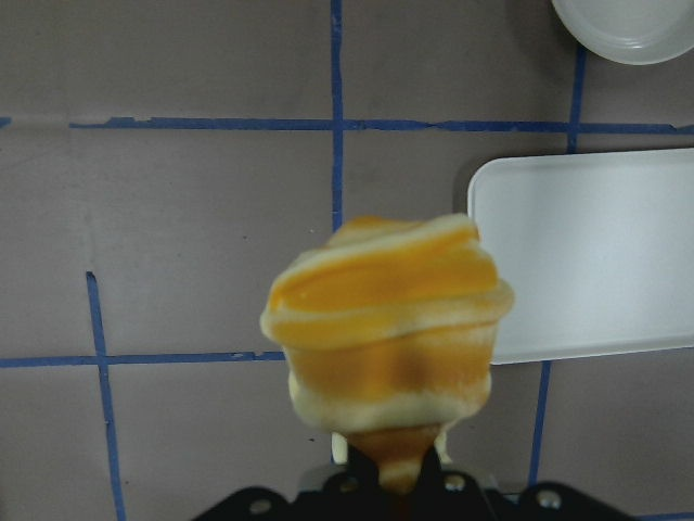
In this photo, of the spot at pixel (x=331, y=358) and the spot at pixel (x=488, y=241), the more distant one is the spot at pixel (x=488, y=241).
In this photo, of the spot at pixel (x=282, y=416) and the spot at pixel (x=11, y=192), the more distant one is the spot at pixel (x=282, y=416).
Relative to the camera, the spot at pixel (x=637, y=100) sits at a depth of 19.2 inches.
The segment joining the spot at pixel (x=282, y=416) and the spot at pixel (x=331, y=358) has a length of 17.4 inches.
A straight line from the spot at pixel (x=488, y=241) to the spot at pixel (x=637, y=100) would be 7.7 inches long.
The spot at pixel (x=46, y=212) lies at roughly 18.4 inches from the camera.
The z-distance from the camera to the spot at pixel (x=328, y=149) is 18.6 inches.
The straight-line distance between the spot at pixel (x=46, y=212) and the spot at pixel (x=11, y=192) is 1.3 inches.
